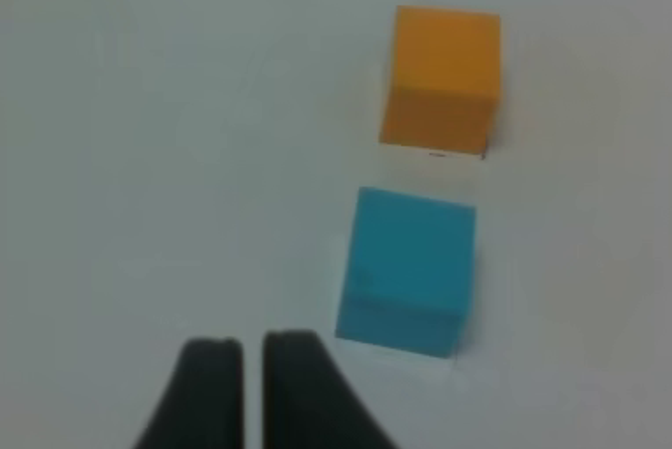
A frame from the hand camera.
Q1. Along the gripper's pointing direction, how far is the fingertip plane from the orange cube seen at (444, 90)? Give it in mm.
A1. 268 millimetres

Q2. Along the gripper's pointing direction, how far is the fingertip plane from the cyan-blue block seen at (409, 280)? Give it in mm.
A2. 204 millimetres

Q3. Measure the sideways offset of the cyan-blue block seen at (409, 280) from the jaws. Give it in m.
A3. 0.065 metres to the right

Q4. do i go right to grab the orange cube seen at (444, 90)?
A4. Yes

